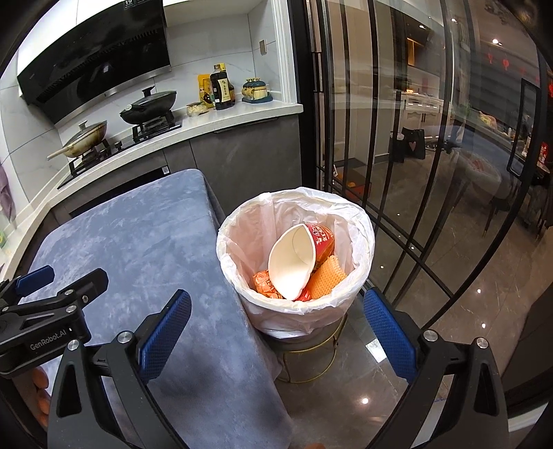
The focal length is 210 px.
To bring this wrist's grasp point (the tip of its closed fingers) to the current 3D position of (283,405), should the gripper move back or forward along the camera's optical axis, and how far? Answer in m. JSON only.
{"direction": "forward", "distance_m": 0.039}

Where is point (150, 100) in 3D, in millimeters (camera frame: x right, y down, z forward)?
(-575, -600, 707)

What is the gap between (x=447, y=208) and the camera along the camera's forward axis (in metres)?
0.448

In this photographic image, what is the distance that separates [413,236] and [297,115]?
724 mm

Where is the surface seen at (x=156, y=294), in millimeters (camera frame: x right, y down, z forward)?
(-177, 91, 269)

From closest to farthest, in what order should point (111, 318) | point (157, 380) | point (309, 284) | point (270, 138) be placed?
point (157, 380) < point (111, 318) < point (309, 284) < point (270, 138)

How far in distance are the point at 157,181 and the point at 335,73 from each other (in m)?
0.740

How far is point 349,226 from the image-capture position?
0.358 meters

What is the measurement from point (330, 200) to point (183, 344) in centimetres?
33.3

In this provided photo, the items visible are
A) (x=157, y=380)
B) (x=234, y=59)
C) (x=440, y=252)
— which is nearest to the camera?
(x=157, y=380)

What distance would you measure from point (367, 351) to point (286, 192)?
84.0 centimetres

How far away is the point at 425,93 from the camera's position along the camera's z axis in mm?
357

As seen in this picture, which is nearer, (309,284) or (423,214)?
(309,284)

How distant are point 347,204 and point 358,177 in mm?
494

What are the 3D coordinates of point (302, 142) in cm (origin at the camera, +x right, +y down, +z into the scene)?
(12.1, -44.6, 99.3)

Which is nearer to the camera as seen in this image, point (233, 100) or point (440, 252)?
point (440, 252)

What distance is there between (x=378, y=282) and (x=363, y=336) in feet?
0.884

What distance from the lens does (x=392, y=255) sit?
744 mm

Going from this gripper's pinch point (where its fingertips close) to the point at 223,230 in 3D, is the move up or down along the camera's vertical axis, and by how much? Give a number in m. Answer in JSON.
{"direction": "up", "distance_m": 0.039}

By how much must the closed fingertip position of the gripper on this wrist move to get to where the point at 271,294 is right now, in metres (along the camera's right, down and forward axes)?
(-0.013, 0.087, 0.283)

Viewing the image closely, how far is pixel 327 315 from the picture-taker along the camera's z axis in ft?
0.903

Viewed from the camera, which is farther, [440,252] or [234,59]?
[234,59]

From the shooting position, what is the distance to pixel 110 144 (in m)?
0.974

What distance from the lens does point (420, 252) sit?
60.3 cm

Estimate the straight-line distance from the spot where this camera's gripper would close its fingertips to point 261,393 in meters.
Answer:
0.139

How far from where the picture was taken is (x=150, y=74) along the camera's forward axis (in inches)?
32.72

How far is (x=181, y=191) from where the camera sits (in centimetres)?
48.1
